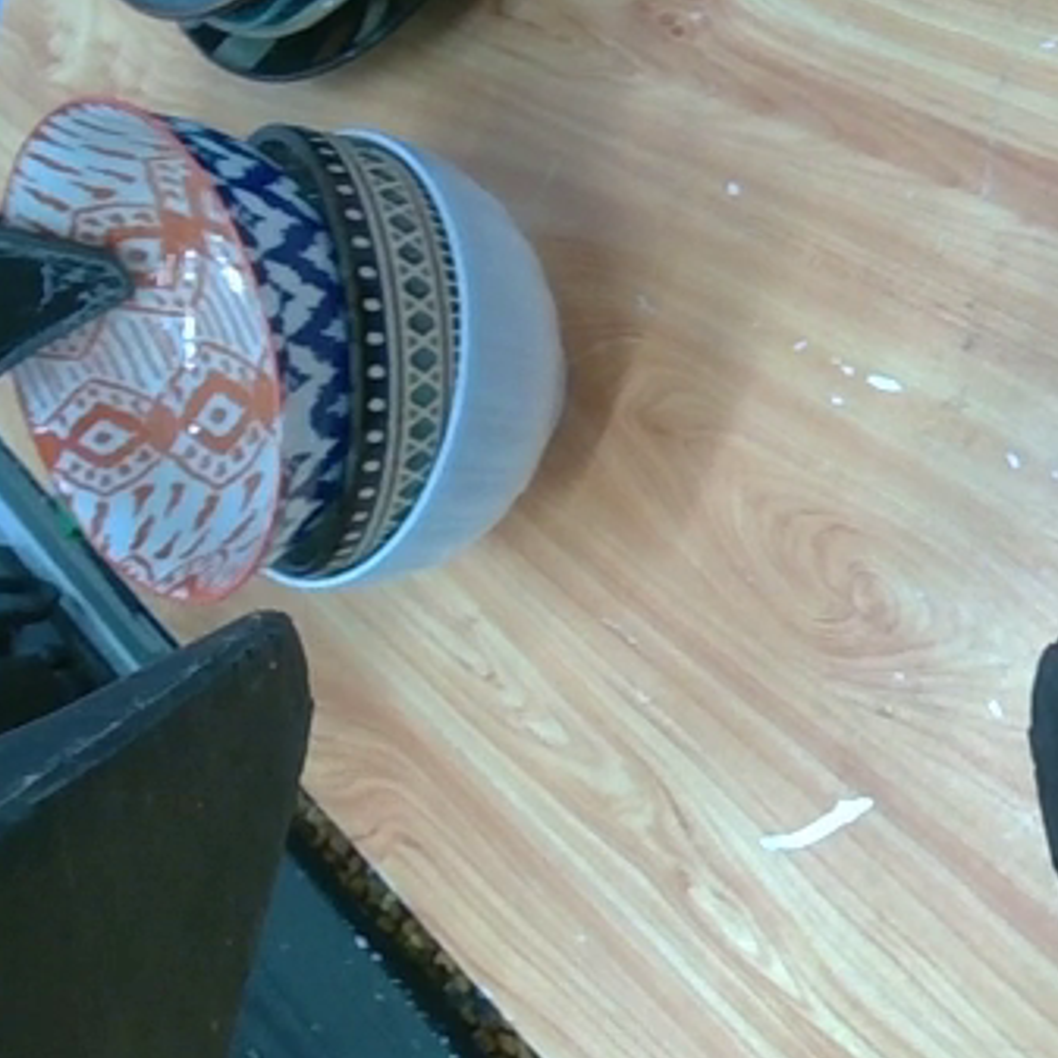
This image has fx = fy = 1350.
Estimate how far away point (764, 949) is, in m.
0.331
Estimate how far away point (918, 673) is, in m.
0.309
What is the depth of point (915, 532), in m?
0.311
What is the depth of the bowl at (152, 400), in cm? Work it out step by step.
Physical size ≈ 11.3 cm
Edge pixels: (133, 109), (160, 595)
Size in the image = sqrt((160 - 133)^2 + (595 - 109)^2) = 487 px
Depth = focal length * physical size / size in the image = 1350 * 11.3 / 487 = 31.3 cm
